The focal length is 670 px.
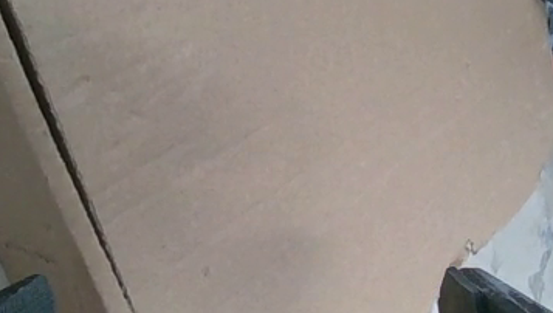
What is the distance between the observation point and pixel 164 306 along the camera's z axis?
0.551 ft

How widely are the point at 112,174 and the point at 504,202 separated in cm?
19.4

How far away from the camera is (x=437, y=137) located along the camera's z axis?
0.831 feet

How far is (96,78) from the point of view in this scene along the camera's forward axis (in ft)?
0.50

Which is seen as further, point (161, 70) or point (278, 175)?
point (278, 175)

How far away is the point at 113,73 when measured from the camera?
15.5cm

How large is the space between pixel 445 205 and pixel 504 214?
5.0 cm

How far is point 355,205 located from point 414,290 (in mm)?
45

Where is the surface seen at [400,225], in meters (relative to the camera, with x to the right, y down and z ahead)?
(0.044, 0.024, 0.235)

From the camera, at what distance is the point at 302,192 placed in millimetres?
203

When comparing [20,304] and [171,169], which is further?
[171,169]

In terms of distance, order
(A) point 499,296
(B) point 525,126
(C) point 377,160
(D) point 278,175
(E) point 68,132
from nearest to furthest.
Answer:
(A) point 499,296 < (E) point 68,132 < (D) point 278,175 < (C) point 377,160 < (B) point 525,126

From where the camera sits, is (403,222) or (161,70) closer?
(161,70)

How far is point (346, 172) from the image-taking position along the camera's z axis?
21.6 centimetres

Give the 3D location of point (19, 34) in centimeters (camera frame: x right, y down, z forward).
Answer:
(-5.3, -2.5, 13.9)

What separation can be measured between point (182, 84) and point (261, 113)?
0.03 m

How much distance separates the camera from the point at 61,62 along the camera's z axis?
0.14 m

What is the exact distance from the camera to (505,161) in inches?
11.48

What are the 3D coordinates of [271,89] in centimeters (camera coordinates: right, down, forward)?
(-0.1, -1.9, 19.3)

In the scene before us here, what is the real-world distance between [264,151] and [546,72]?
192mm

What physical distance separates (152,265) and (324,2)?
0.10 m

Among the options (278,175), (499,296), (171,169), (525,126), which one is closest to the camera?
(499,296)

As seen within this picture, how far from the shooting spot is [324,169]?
0.21 m
